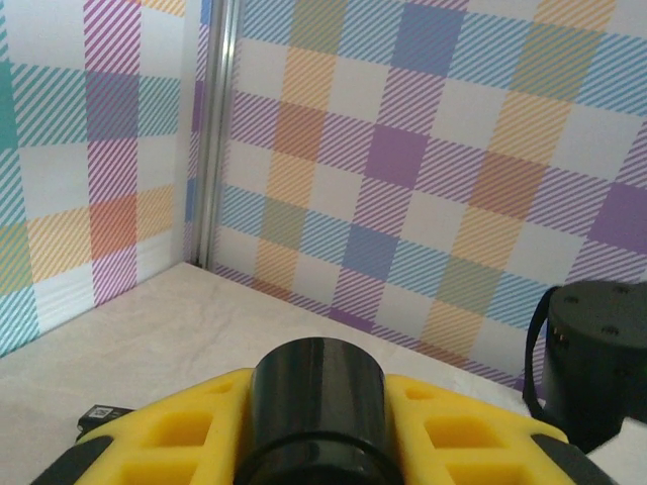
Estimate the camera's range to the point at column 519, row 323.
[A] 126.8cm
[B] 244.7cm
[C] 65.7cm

C

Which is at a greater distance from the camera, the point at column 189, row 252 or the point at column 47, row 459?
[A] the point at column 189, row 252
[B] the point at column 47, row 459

A

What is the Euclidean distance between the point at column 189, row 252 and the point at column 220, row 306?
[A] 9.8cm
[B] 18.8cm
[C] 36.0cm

B

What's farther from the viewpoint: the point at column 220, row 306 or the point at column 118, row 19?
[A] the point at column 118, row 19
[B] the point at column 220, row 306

B

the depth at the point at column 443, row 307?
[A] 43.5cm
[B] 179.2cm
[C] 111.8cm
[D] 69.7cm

D

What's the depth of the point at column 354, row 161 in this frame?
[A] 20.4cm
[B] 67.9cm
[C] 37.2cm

B

